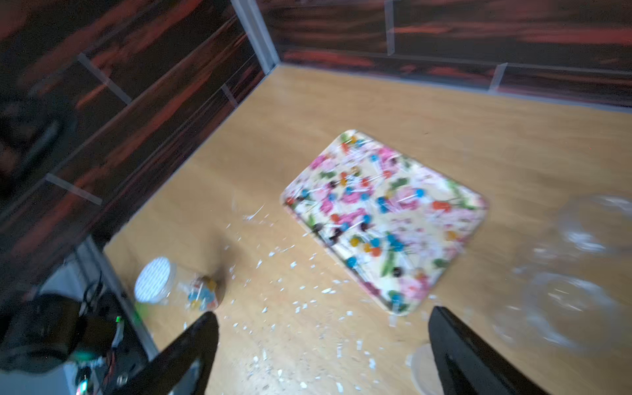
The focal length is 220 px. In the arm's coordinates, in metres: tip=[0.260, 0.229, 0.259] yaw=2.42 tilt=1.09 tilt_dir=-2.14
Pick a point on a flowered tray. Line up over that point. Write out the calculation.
Flowered tray: pixel (389, 216)
Going straight down, the gripper lands at: (374, 347)
Gap right in the image: about 0.049 m
Gap up in the image: about 0.174 m
Image right, in the arm's axes = (cos(yaw), sin(yaw)) = (cos(2.42), sin(2.42)) = (-0.751, 0.661)
Image up, in the arm's axes = (-sin(yaw), cos(yaw)) = (-0.661, -0.751)
Move = gap right * image right + gap up * image up = 0.049 * (-0.751, 0.661) + 0.174 * (-0.661, -0.751) = (-0.152, -0.098) m
Target = tip + move = (0.260, 0.229) + (-0.152, -0.098) = (0.108, 0.131) m
Distance to move = sqrt((-0.152)^2 + (-0.098)^2) = 0.181 m
Lined up before moving (within 0.02 m)? 0.181 >= 0.02, so no
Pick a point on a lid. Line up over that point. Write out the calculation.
Lid: pixel (152, 280)
Going straight down, the gripper lands at: (374, 347)
Gap right in the image: about -0.280 m
Gap up in the image: about 0.069 m
Image right, in the arm's axes = (cos(yaw), sin(yaw)) = (cos(2.42), sin(2.42)) = (-0.751, 0.661)
Image up, in the arm's axes = (-sin(yaw), cos(yaw)) = (-0.661, -0.751)
Move = gap right * image right + gap up * image up = -0.280 * (-0.751, 0.661) + 0.069 * (-0.661, -0.751) = (0.165, -0.237) m
Target = tip + move = (0.260, 0.229) + (0.165, -0.237) = (0.425, -0.008) m
Distance to move = sqrt(0.165^2 + (-0.237)^2) = 0.289 m
Lined up before moving (within 0.02 m)? 0.289 >= 0.02, so no
